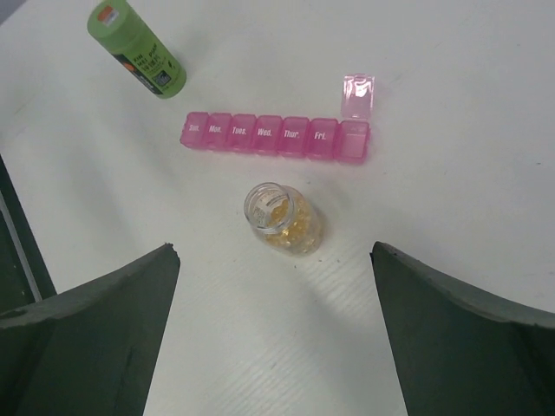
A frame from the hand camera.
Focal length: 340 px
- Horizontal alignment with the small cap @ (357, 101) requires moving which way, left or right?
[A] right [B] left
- [A] right
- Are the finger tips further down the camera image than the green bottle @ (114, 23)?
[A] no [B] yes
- [B] yes
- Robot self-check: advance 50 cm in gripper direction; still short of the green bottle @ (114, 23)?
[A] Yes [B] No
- [B] No
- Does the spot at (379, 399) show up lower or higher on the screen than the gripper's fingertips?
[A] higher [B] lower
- [B] lower
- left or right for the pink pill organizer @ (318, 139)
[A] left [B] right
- [B] right
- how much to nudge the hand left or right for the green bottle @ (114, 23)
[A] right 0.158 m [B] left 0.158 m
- [B] left 0.158 m
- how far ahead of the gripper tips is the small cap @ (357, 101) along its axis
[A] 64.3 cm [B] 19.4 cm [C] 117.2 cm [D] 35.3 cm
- [B] 19.4 cm
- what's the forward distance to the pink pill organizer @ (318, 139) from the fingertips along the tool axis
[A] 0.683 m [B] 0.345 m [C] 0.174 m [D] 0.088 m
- [C] 0.174 m
